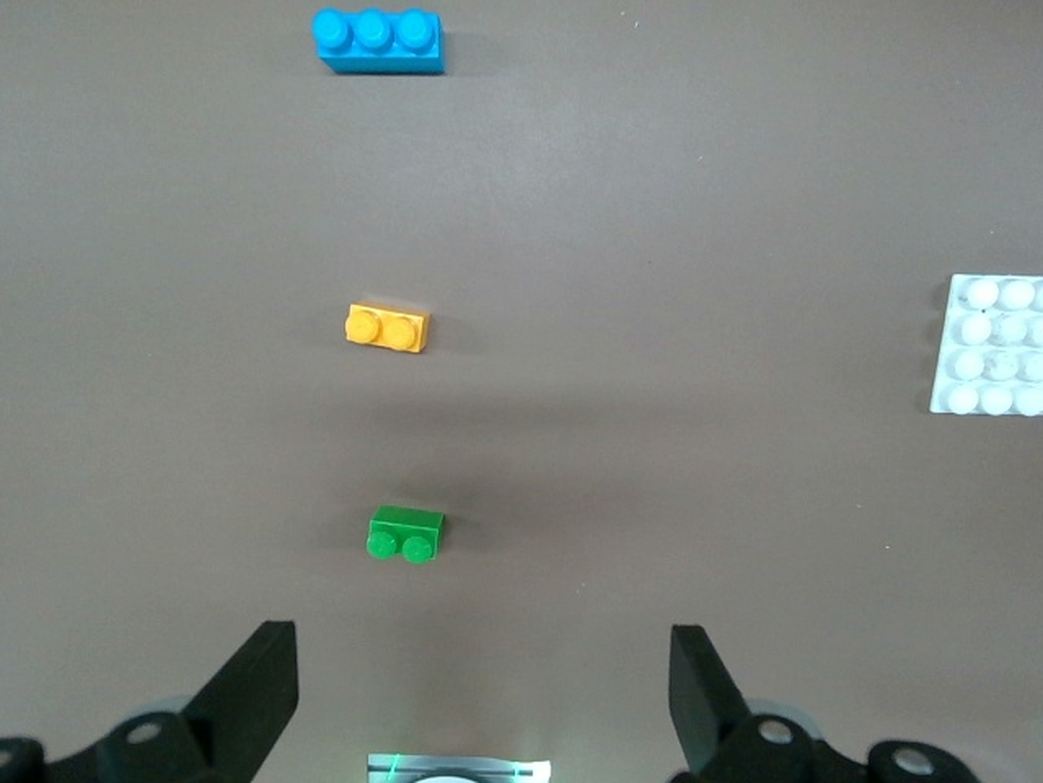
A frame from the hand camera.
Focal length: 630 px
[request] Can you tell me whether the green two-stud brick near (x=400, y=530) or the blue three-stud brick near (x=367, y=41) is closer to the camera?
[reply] The blue three-stud brick
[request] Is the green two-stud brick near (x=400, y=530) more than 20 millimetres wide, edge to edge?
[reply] Yes
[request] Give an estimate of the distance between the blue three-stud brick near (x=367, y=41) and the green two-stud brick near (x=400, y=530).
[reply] 40.3 centimetres
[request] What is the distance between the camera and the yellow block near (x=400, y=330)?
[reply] 53.0 centimetres
